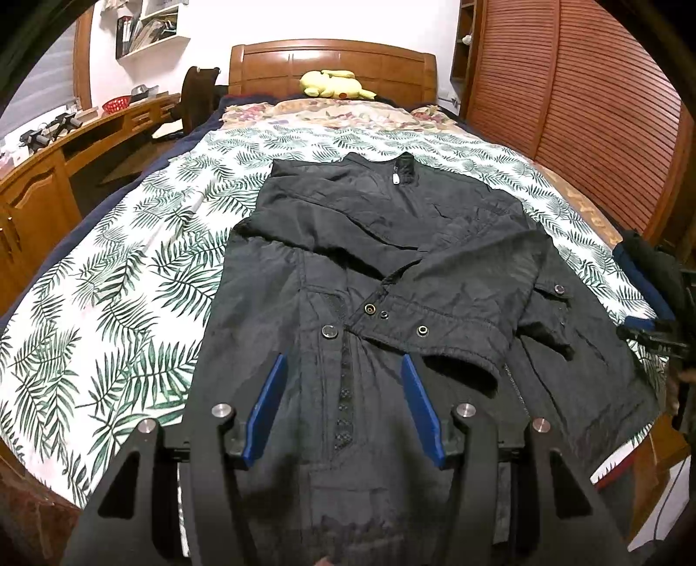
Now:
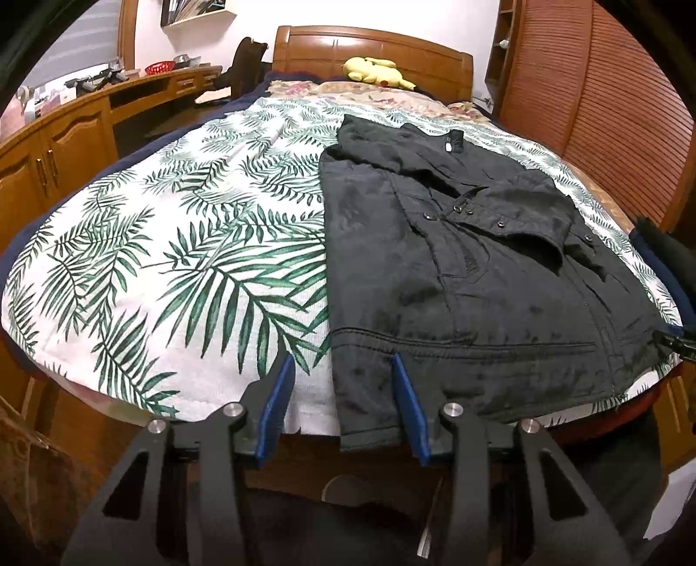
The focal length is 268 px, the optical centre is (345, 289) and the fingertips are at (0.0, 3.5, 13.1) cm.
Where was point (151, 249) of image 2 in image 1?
[79, 386]
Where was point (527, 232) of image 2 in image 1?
[452, 353]
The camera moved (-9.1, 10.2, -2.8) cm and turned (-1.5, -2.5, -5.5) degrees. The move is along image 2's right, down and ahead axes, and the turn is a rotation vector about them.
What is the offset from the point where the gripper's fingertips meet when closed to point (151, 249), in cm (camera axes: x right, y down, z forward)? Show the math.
Match in image 1: (79, 386)
Lens distortion: too large to triangulate
Depth by eye ≈ 18.9 cm
Right of the camera ≈ -17.2 cm
Down from the camera ≈ -3.5 cm
Offset = (right, down, depth) - fingertips = (-17.2, -3.5, 18.9) - (0.0, 3.5, 13.1) = (-17.2, -7.0, 5.8) cm
Between the fingers? no
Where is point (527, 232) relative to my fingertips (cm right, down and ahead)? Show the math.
Match in image 1: (452, 353)
Lens distortion: too large to triangulate
Depth by eye ≈ 20.4 cm
Right of the camera ≈ 17.0 cm
Down from the camera ≈ -5.3 cm
Offset = (right, down, depth) - fingertips = (17.0, -5.3, 20.4) - (0.0, 3.5, 13.1) = (17.0, -8.8, 7.3) cm
Between the fingers? no
